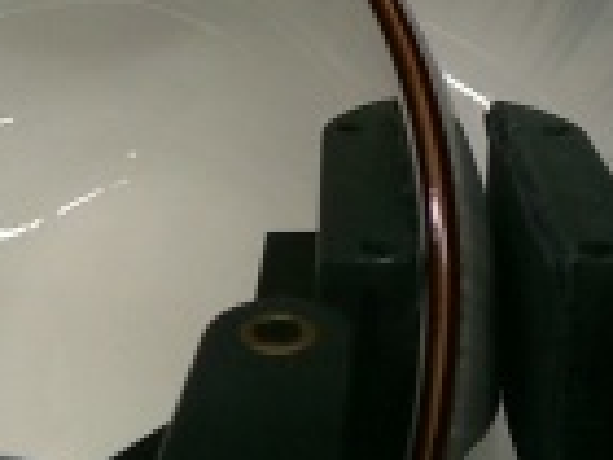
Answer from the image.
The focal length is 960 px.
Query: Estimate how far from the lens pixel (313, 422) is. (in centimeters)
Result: 6.1
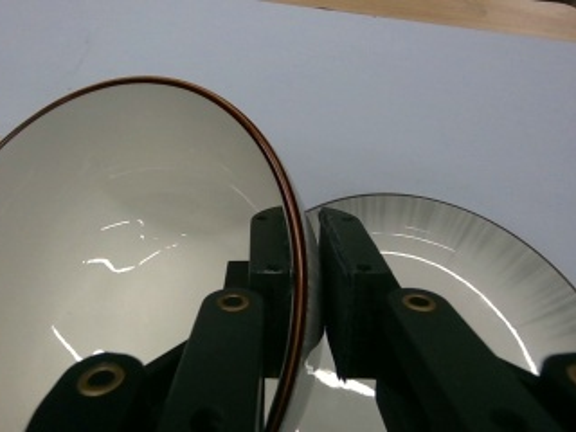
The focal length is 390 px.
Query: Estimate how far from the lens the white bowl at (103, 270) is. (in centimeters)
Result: 16.3
